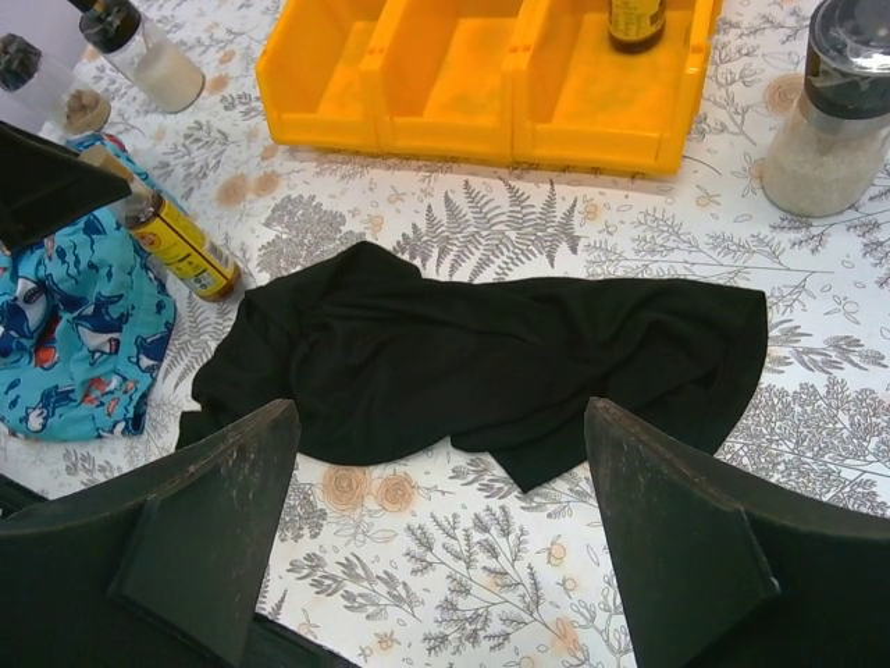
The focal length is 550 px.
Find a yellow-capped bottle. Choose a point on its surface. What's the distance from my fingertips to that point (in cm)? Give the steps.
Where the fingertips would meet: at (440, 410), depth: about 14.9 cm
Yellow-capped bottle: at (634, 20), depth: about 41.3 cm
Forward = object depth - fingertip depth = 41.3 - 14.9 = 26.4 cm
Right of the fingertips: about 14.6 cm
Down from the fingertips: about -26.3 cm
Total distance = sqrt(forward^2 + right^2 + down^2) = sqrt(26.4^2 + 14.6^2 + (-26.3)^2) = 40.0 cm
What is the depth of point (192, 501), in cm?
8.8
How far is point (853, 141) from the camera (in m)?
0.295
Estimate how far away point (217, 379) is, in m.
0.406
